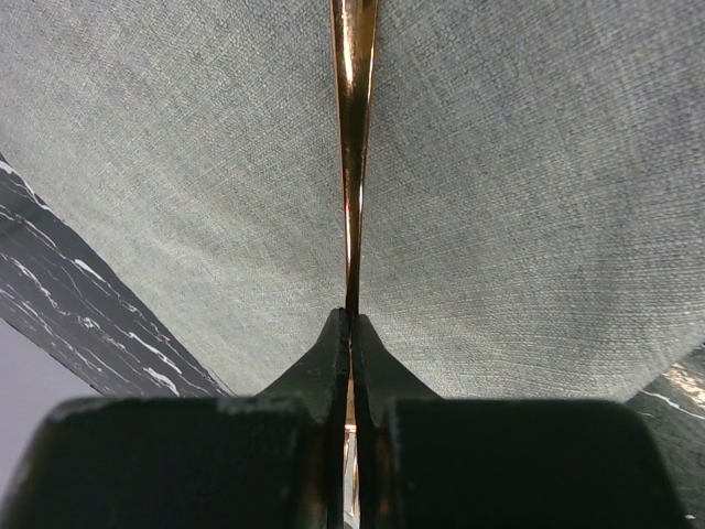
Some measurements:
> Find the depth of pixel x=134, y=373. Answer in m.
I'd say 0.410 meters.
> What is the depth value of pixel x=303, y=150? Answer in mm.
Depth: 133 millimeters.
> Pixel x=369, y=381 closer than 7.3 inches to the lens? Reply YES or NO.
YES
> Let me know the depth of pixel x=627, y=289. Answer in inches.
I'd say 4.3 inches.
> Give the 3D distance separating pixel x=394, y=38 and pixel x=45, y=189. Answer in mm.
About 230 millimeters.
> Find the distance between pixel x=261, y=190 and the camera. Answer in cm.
15.4 centimeters.
